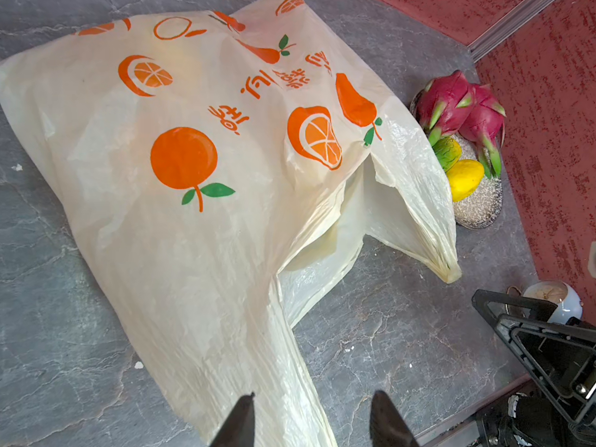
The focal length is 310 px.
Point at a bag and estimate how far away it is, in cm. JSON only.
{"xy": [200, 128], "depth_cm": 22.1}
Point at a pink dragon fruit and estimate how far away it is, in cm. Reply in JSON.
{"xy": [444, 104], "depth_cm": 50.6}
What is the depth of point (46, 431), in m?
0.23
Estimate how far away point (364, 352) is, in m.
0.39
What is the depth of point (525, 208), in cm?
77.4
